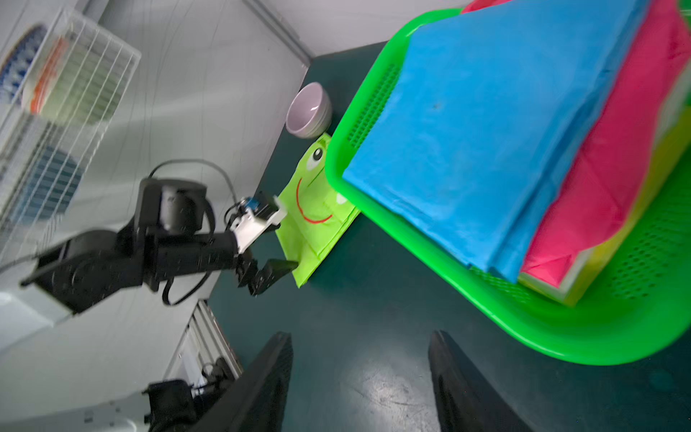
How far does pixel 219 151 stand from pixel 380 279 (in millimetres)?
524

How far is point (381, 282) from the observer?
0.37 m

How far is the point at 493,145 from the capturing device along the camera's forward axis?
0.23 m

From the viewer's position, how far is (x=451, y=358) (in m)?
0.07

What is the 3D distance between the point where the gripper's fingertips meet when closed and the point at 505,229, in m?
0.17

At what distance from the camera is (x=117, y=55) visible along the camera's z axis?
15.26 inches

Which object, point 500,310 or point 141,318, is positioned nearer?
point 500,310

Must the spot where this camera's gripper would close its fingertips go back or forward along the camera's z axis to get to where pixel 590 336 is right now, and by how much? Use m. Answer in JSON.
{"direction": "forward", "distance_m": 0.066}

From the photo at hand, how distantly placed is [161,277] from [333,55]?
635 millimetres

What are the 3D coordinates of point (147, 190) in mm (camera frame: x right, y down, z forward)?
(-248, -24, 297)

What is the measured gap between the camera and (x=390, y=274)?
1.190 feet

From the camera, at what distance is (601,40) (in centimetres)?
18.5

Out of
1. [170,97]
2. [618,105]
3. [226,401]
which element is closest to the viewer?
[226,401]

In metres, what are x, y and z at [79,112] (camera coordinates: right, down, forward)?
(-0.402, -0.139, 0.360)

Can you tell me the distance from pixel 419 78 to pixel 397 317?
0.30 m

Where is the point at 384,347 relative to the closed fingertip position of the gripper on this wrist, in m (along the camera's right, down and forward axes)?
(0.048, 0.123, 0.238)

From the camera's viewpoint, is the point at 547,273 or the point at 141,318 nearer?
the point at 547,273

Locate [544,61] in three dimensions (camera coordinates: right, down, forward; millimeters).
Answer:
(170, -122, 210)

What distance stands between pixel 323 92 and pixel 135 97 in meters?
0.39

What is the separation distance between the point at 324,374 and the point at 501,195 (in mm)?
341

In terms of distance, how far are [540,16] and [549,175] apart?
137 mm

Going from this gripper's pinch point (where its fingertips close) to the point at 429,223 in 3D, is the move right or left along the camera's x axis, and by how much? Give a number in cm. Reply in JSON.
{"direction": "right", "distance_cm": 8.2}

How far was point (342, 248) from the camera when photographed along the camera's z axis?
0.43m

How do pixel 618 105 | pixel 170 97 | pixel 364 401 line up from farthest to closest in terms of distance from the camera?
pixel 170 97 → pixel 364 401 → pixel 618 105

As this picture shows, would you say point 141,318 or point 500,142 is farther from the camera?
point 141,318

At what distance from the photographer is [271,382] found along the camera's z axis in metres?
0.08

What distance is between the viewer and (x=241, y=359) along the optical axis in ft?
1.65
